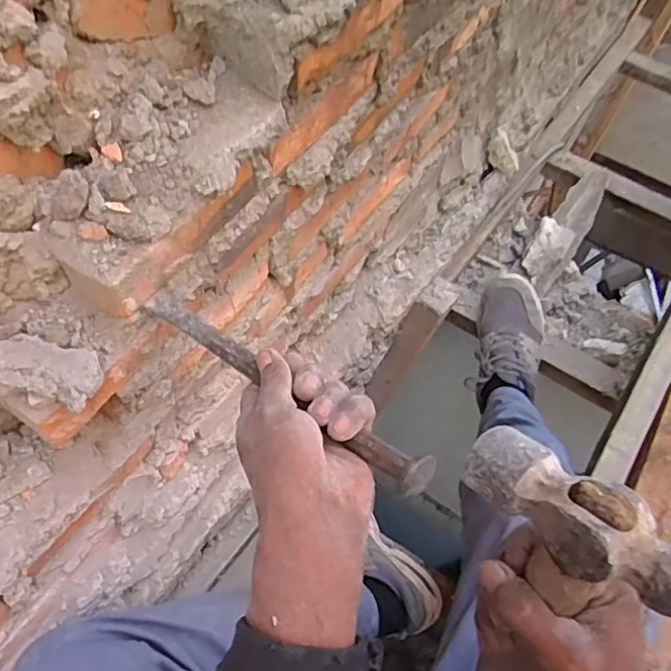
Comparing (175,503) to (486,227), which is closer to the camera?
(175,503)

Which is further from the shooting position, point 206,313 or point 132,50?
point 206,313

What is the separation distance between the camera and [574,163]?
1366 mm

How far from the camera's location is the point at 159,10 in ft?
1.543

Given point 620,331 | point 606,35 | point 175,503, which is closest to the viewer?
point 175,503

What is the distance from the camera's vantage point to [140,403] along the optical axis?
548 mm

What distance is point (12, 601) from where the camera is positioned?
19.45 inches

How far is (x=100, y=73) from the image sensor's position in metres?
0.446

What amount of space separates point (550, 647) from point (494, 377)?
0.726 meters

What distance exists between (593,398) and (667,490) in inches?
11.90

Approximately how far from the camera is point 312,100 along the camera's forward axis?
562mm

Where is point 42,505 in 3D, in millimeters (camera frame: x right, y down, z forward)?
(-265, 155, 495)

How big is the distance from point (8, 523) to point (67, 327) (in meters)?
0.190

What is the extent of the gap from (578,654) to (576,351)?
2.888ft

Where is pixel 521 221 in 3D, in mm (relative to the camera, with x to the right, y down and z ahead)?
(385, -228, 1280)

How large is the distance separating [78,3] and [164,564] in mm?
573

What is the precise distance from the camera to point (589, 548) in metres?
0.254

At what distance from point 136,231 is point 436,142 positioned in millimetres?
581

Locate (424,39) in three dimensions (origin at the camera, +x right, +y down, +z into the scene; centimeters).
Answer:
(9.6, -32.1, 69.3)

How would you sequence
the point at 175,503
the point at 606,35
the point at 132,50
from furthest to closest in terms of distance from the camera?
1. the point at 606,35
2. the point at 175,503
3. the point at 132,50

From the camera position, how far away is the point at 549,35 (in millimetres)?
1122

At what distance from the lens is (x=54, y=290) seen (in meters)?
0.457

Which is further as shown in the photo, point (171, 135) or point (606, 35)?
point (606, 35)
